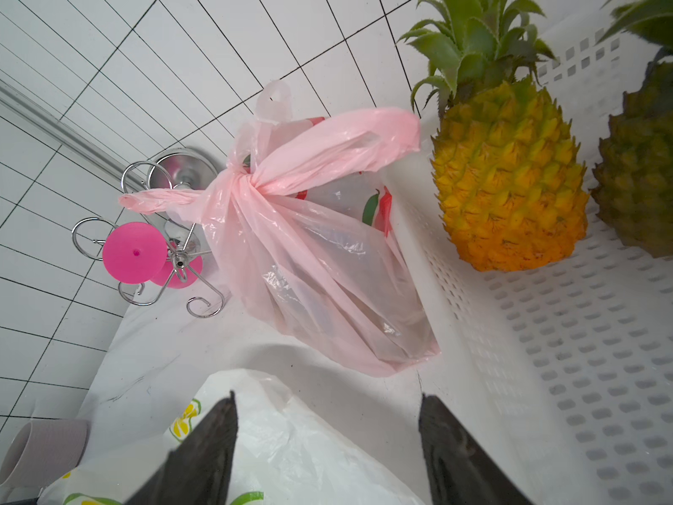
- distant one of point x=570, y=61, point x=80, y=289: Point x=80, y=289.
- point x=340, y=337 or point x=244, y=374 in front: Point x=340, y=337.
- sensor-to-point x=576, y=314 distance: 23.7 centimeters.
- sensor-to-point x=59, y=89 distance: 54.2 centimeters.
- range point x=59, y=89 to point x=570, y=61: 82.3 centimeters.
